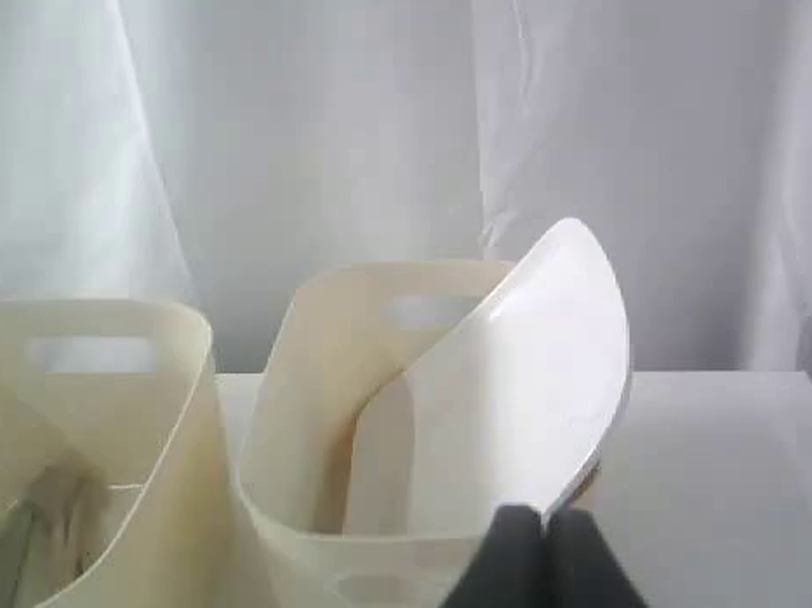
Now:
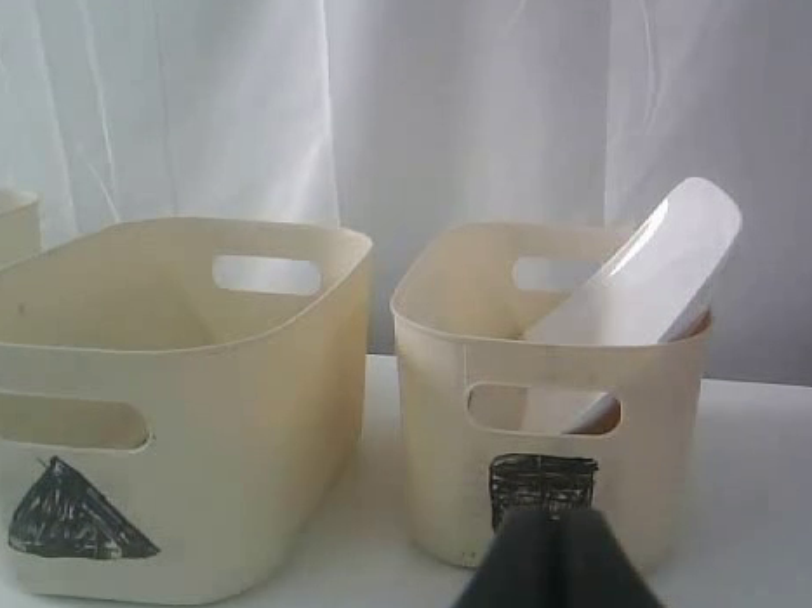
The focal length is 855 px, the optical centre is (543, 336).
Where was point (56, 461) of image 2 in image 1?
out of view
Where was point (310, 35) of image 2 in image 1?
[102, 28]
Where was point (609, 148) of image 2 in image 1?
[477, 137]
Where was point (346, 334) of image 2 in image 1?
[200, 457]
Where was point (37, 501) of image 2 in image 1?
out of view
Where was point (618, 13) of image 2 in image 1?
out of view
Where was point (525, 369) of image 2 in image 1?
[399, 559]
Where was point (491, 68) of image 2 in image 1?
[329, 56]
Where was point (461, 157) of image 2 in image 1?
[310, 155]
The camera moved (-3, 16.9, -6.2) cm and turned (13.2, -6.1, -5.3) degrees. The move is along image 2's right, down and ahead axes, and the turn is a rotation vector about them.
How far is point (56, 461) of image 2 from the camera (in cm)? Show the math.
Match in image 1: out of view, so can't triangulate
Depth ≈ 42.4 cm
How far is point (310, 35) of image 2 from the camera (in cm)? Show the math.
Match in image 1: (102, 28)
Lens distortion: small
Without the rotation = (102, 28) rotated by (-13.2, 6.1, 5.3) degrees = (251, 214)
Disparity in y = 214 − 35 = 179 px
Pixels from centre = 214 − 336 = -122 px
Depth = (focal length × move down − pixels from centre × move ahead) / disparity = (855 × 16.9 − (-122) × (-6.2)) / 179 = (14449.5 − 756.4) / 179 = 13693.1 / 179 = 76.5 cm
